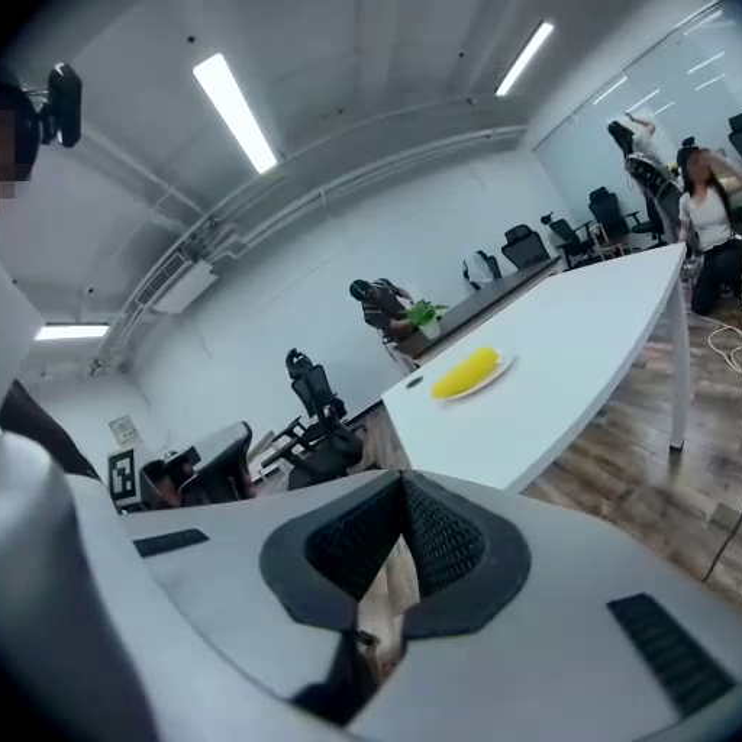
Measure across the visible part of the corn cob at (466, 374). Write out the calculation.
Physical size ≈ 15.8 cm
Edges: (435, 398), (497, 352)
Size in the image = √((497 - 435)² + (398 - 352)²) = 77 px
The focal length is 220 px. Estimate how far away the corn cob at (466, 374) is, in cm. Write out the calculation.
Depth = focal length · physical size / size in the image = 220 · 15.8 / 77 = 45.1 cm
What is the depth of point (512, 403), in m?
0.315
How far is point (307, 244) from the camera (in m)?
2.727
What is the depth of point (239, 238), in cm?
210.5
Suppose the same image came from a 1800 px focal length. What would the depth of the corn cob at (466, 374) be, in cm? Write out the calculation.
Depth = focal length · physical size / size in the image = 1800 · 15.8 / 77 = 369.4 cm
